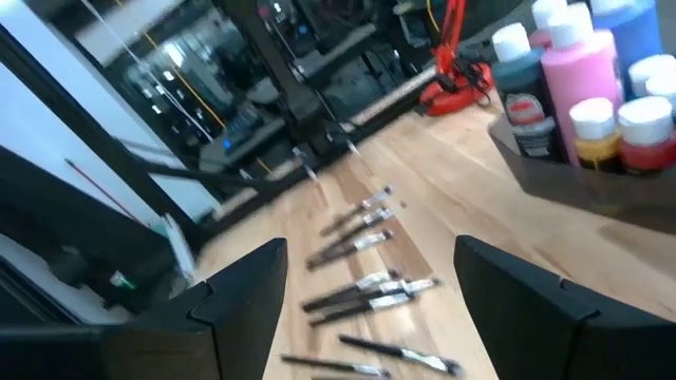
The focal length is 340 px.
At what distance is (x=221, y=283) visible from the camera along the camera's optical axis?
72 millimetres

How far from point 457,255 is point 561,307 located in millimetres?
44

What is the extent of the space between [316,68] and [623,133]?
1059mm

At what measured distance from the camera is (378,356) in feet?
1.045

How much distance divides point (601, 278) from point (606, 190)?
0.235 feet

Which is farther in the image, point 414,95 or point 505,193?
point 414,95

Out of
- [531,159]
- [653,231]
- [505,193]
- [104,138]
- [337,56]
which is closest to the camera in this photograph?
[653,231]

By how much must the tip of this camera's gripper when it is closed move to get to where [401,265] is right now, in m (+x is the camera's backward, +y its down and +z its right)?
(-0.287, 0.068, 0.055)

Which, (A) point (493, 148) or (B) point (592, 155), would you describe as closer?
(B) point (592, 155)

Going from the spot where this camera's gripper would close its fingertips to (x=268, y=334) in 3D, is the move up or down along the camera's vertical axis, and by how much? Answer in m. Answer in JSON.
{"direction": "down", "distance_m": 0.018}

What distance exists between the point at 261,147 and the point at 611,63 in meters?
1.000

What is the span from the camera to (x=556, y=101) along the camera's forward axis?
0.300 metres

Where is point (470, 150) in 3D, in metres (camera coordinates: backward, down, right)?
(-0.507, -0.060, 0.186)

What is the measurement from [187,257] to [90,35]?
347.5 cm

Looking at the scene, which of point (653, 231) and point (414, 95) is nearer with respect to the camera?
point (653, 231)

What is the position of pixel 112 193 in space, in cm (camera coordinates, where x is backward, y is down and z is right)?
(-319.3, 3.0, -219.6)

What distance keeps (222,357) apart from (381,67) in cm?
414.0

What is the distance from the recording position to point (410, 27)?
328.5 centimetres

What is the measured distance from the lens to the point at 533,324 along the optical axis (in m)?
0.069

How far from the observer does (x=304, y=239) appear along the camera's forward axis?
57.1cm

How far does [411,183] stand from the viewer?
526 mm

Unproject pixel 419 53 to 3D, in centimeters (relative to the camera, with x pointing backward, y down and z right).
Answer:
(-342.6, -138.0, 74.8)

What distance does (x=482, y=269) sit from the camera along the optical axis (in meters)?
0.088

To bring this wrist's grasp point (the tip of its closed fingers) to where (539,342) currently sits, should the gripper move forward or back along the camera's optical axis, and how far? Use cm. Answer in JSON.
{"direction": "back", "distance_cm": 4.1}

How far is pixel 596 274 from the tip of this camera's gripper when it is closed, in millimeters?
251

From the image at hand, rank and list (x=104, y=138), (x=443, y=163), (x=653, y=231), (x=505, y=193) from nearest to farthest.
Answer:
1. (x=653, y=231)
2. (x=505, y=193)
3. (x=443, y=163)
4. (x=104, y=138)

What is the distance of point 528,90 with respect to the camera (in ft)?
1.016
